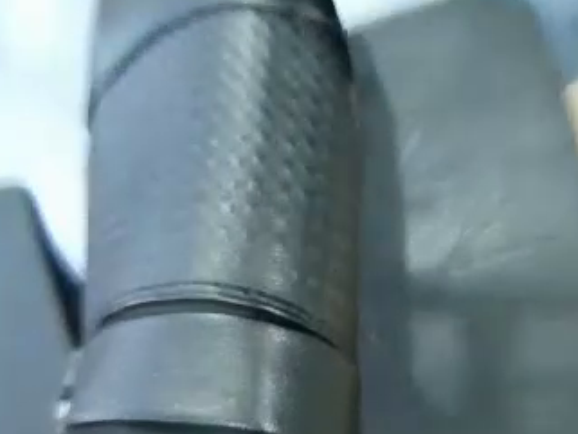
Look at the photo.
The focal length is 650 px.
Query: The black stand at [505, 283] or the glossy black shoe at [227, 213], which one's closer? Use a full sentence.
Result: Of the glossy black shoe at [227, 213] and the black stand at [505, 283], the lower depth value goes to the glossy black shoe.
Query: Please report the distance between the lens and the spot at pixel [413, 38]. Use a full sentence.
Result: The depth of the spot at pixel [413, 38] is 265 mm.
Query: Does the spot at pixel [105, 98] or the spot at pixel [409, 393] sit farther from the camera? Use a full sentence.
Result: Of the two, the spot at pixel [105, 98] and the spot at pixel [409, 393], the farther is the spot at pixel [409, 393].
